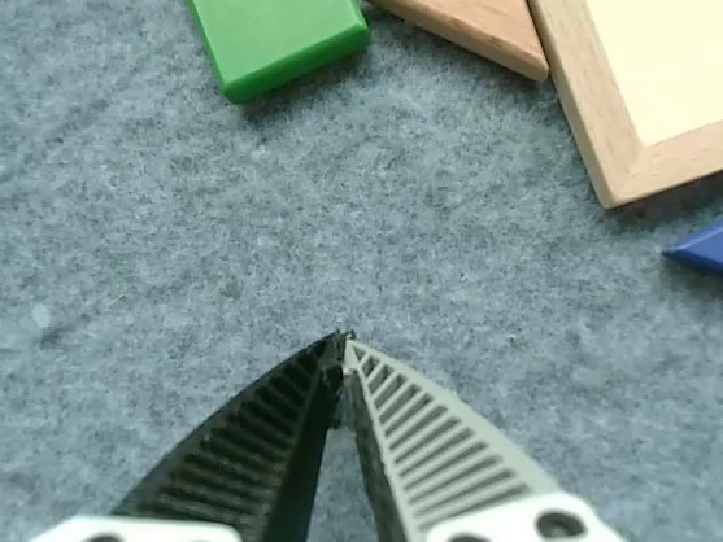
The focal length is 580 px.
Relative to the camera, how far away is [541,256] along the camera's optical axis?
0.130 metres

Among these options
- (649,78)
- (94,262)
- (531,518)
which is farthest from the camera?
(94,262)

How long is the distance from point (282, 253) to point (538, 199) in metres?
0.060

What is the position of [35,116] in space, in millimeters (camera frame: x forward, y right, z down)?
(147, -81, -38)

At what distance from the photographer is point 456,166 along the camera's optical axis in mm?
133

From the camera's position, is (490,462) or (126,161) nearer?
(490,462)

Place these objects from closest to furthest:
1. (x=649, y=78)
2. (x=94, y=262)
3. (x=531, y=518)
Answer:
1. (x=531, y=518)
2. (x=649, y=78)
3. (x=94, y=262)

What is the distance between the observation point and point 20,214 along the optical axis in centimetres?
14.7

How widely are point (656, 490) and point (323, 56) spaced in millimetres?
118

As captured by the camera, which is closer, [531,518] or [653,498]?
[531,518]

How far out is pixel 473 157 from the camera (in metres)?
0.133

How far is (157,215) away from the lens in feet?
0.466

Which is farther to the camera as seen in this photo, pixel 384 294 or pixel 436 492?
pixel 384 294

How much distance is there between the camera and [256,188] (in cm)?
13.9

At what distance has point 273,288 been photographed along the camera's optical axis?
0.451ft

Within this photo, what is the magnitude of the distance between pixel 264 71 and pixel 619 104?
76 mm

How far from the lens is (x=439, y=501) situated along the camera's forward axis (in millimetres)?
81

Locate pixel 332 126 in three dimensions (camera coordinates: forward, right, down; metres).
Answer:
(0.138, -0.007, -0.034)

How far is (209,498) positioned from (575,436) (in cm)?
8.0

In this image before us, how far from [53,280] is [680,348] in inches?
5.71

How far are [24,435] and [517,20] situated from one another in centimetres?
14.8

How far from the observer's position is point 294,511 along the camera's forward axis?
9.2 cm

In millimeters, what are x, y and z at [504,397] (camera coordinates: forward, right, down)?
(129, 32, 28)
